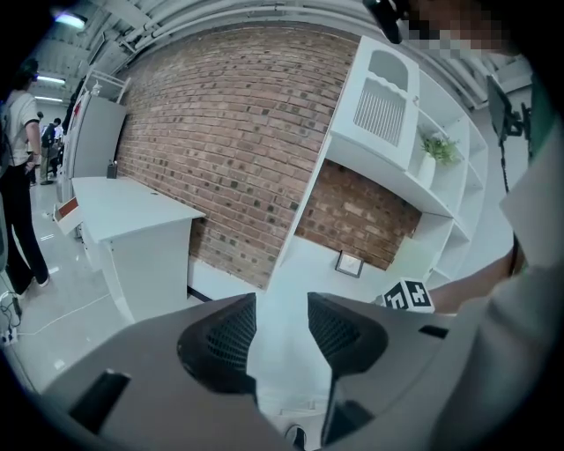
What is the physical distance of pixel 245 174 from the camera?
2.438 ft

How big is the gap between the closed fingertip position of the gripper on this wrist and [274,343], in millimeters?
212

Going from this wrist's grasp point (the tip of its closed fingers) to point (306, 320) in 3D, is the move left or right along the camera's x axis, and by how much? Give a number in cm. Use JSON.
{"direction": "right", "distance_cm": 5.7}

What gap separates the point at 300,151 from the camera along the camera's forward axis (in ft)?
2.225

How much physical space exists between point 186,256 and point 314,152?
1.018m

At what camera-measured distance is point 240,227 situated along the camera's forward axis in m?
0.820

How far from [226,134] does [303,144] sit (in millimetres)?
478

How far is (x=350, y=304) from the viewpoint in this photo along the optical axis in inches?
2.70

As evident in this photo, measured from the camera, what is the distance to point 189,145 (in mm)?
739

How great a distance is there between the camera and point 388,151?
13.36 inches

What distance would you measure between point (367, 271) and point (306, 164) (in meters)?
0.717

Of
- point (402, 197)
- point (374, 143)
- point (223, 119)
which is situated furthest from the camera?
point (223, 119)

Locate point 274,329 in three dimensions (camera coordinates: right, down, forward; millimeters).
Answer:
(-15, 226, 250)

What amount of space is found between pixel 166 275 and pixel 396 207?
143.3cm

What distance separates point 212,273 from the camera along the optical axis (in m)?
0.899

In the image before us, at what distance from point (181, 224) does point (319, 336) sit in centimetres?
80.2

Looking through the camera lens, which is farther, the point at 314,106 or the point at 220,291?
the point at 220,291

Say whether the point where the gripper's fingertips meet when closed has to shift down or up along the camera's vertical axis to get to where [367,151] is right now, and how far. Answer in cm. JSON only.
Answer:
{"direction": "up", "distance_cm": 30.8}

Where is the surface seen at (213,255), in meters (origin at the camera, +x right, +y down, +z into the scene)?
(-0.491, 0.215, 0.895)

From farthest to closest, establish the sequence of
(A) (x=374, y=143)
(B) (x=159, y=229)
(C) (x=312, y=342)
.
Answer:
1. (B) (x=159, y=229)
2. (A) (x=374, y=143)
3. (C) (x=312, y=342)

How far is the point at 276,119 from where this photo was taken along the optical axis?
64.8 centimetres

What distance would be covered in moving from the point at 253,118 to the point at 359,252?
105.0cm

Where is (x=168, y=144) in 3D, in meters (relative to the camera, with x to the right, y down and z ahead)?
(-0.877, -0.644, 0.751)

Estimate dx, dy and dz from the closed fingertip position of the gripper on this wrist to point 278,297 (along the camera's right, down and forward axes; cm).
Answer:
(-1.8, 14.9, 24.3)

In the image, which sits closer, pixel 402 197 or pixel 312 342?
pixel 312 342

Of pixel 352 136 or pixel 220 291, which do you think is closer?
pixel 352 136

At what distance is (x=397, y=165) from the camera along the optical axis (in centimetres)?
34.5
